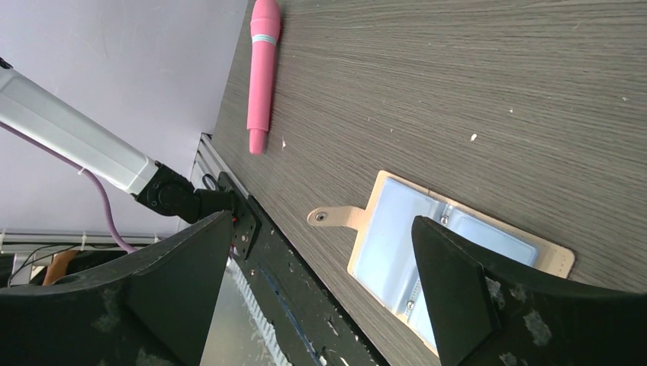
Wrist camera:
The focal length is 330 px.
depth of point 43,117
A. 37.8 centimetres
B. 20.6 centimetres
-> A. 37.8 centimetres
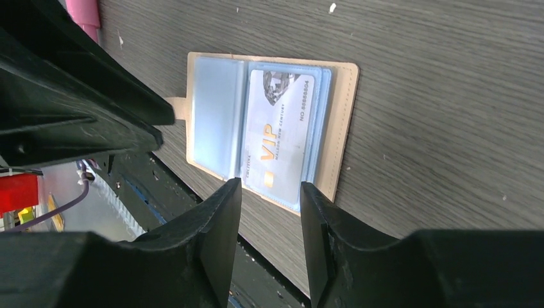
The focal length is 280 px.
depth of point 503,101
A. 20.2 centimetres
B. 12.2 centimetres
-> B. 12.2 centimetres
